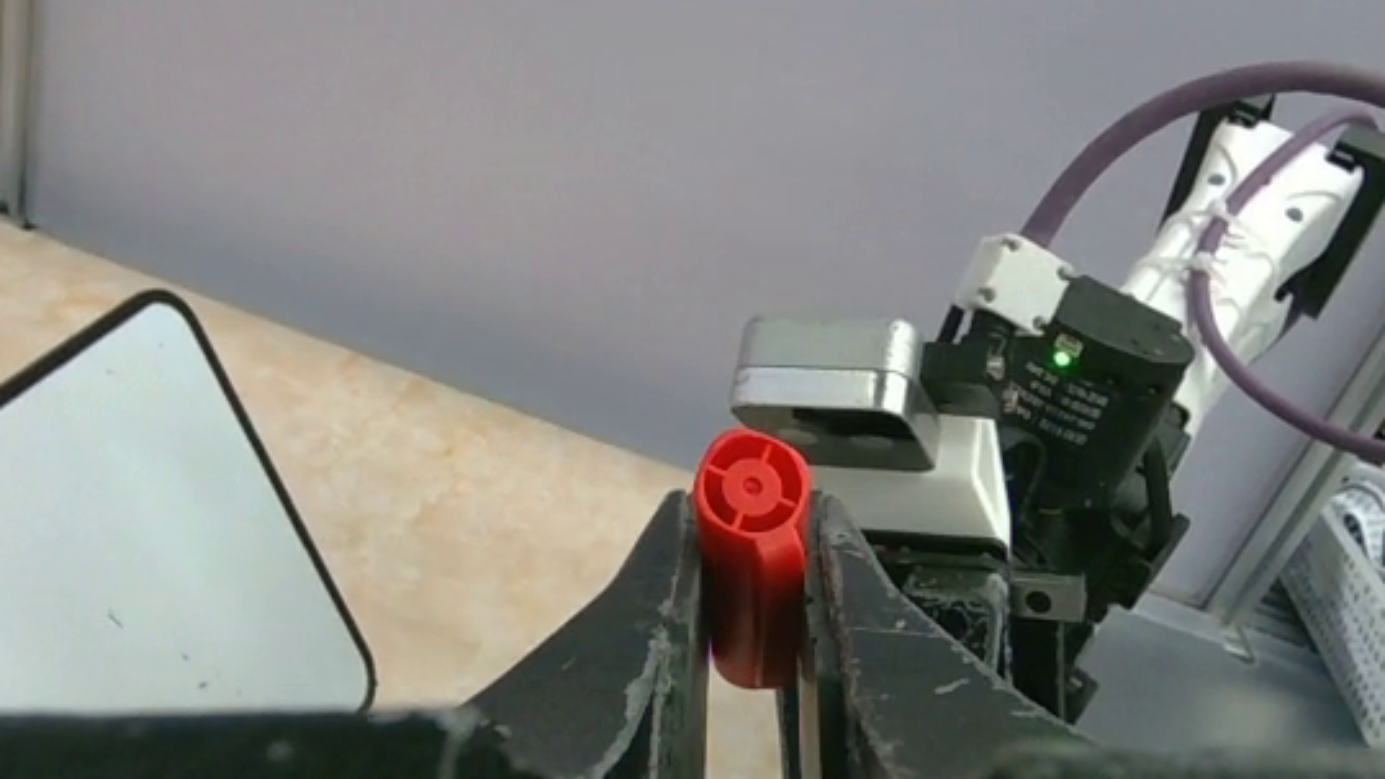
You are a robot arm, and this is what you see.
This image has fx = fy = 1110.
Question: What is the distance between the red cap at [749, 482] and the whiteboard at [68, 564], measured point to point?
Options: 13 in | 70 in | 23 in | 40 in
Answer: 13 in

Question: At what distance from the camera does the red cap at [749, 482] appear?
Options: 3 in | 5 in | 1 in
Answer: 5 in

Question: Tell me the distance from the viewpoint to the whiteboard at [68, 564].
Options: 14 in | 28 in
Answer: 14 in

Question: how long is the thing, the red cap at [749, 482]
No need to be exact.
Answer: 1 in.

